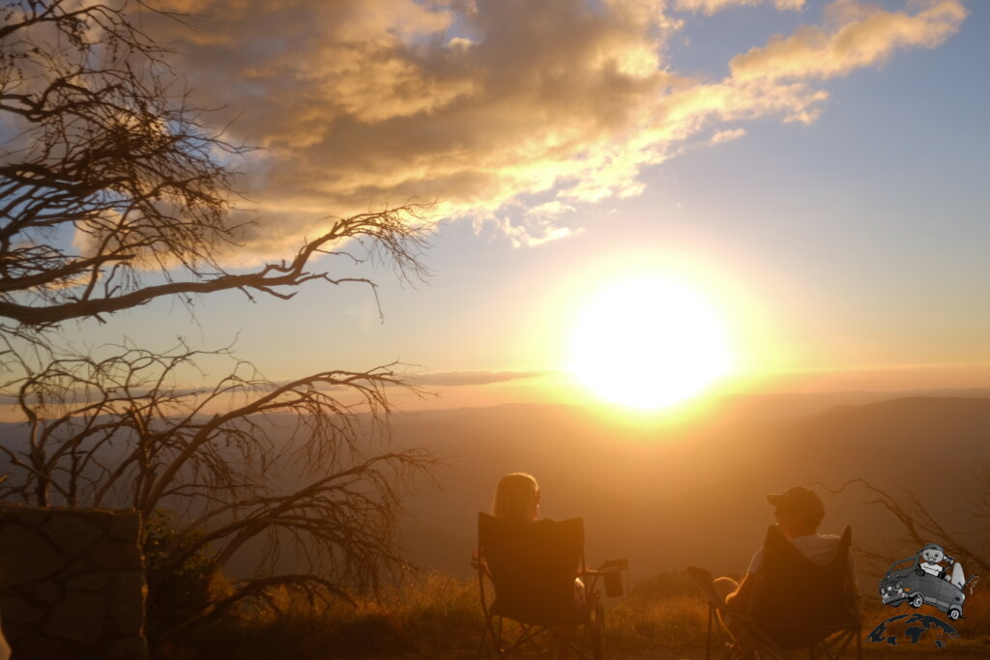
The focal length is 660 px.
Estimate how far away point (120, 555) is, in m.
3.387
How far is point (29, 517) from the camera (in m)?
3.281
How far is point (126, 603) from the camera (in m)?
3.375
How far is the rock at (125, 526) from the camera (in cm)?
342.2
